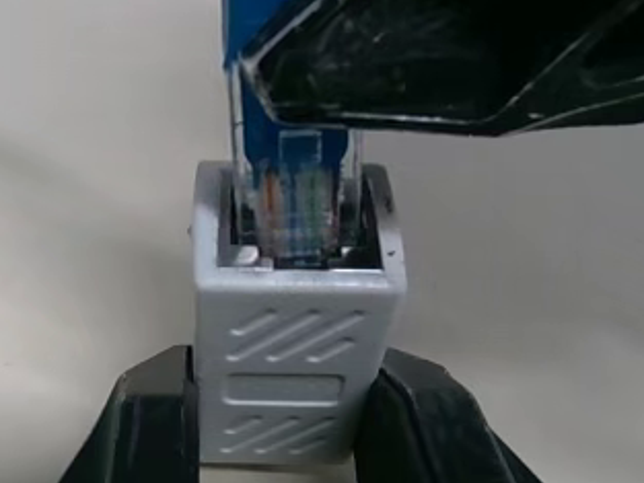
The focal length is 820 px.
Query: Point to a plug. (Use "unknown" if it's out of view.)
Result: [303, 204]
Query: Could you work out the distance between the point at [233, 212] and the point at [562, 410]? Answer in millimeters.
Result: 57 mm
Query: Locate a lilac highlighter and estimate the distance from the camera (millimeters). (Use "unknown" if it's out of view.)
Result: unknown
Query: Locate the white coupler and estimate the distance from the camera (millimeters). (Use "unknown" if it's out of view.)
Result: [293, 317], 79 mm
